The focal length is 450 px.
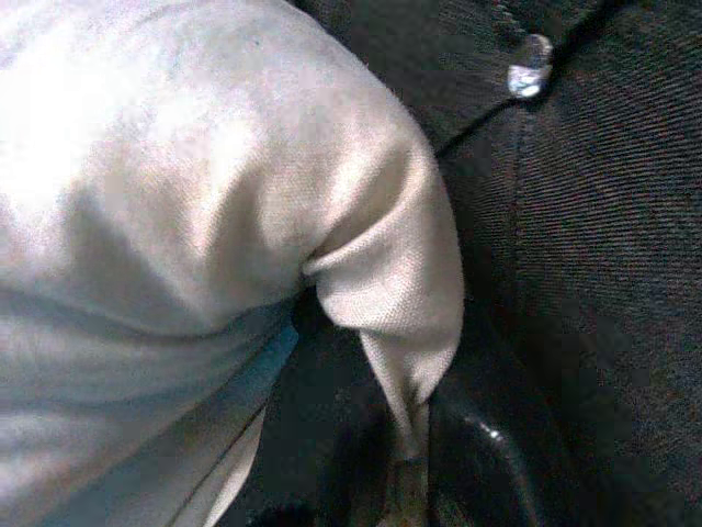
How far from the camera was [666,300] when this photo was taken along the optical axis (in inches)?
2.76

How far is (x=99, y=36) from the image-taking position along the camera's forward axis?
0.064 meters

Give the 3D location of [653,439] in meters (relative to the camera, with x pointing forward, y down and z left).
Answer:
(0.079, 0.032, -0.054)

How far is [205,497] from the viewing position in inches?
3.62

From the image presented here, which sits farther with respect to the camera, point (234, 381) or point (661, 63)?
point (234, 381)

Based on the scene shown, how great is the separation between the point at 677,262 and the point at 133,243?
7.8 cm

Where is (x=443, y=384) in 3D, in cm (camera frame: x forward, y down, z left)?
(6.1, 1.7, -1.3)

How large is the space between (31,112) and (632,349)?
3.93 inches

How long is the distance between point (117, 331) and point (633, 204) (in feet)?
0.263

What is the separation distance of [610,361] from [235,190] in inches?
2.82

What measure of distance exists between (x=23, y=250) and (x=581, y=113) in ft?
0.275

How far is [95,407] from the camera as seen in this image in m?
0.072

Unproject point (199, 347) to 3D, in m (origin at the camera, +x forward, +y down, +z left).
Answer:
(0.072, 0.014, 0.024)

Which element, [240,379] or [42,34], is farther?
[240,379]

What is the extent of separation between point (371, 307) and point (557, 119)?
4.7 cm

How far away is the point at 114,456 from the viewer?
0.078 meters

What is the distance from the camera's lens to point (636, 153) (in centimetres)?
6.8

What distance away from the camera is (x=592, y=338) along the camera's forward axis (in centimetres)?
8.2

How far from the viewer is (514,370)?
0.062 m

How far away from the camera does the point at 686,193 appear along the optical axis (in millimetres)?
64

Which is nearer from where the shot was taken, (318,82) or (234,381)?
(318,82)
